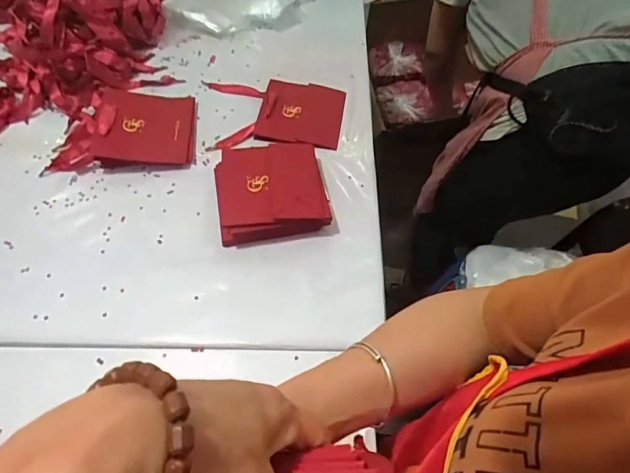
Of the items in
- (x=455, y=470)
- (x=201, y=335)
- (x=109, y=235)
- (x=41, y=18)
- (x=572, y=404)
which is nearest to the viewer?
(x=572, y=404)

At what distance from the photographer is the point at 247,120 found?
70.4 centimetres

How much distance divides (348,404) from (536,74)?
2.285 ft

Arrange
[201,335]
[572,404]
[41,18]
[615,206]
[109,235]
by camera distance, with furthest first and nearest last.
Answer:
[615,206]
[41,18]
[109,235]
[201,335]
[572,404]

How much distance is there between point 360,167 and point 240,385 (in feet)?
1.759

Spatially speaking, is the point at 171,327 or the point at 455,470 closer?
the point at 455,470

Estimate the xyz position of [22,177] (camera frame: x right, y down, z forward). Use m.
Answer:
(-0.458, -0.092, 0.660)

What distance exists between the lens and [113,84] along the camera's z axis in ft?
2.468

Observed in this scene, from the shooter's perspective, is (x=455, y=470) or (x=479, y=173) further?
(x=479, y=173)

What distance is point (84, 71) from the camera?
74.0cm

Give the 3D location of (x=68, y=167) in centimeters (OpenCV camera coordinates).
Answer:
(-38.7, -10.8, 66.1)

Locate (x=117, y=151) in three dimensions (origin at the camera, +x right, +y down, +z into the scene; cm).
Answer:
(-30.1, -12.9, 64.0)

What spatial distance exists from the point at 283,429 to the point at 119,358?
408 millimetres

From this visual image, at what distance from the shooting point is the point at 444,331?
1.056ft

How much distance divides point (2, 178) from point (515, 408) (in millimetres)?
763

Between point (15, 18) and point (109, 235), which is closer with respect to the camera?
point (109, 235)

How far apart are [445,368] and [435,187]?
27.01 inches

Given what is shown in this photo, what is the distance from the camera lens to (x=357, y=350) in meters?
0.309

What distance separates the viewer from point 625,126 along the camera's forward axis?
65.2cm

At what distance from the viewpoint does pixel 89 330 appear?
53.6 cm

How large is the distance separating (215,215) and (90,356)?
0.785 ft

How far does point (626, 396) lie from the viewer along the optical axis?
17.5 centimetres

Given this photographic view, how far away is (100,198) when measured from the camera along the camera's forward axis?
2.084 feet
